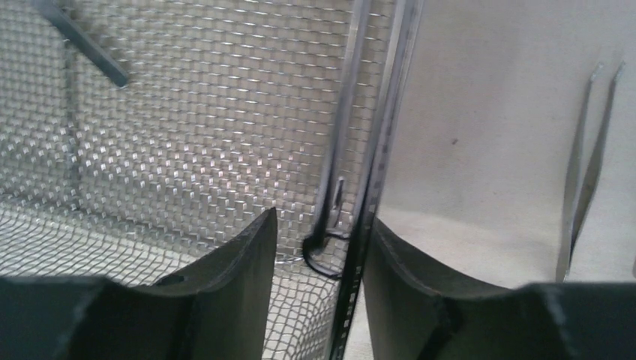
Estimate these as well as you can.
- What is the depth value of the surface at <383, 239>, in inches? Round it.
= 4
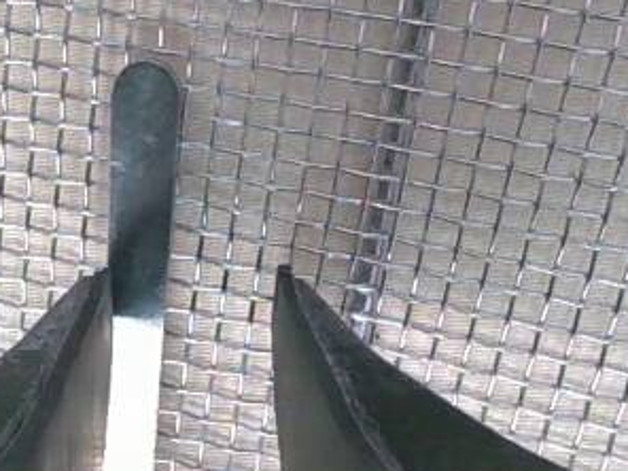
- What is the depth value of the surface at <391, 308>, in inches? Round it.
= 6
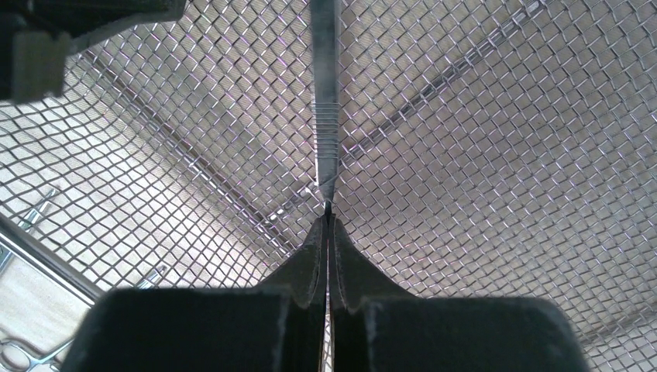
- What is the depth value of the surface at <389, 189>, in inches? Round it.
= 7
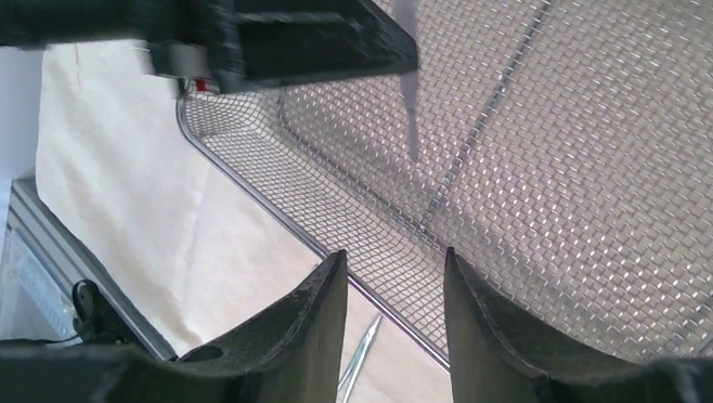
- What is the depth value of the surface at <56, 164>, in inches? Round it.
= 23
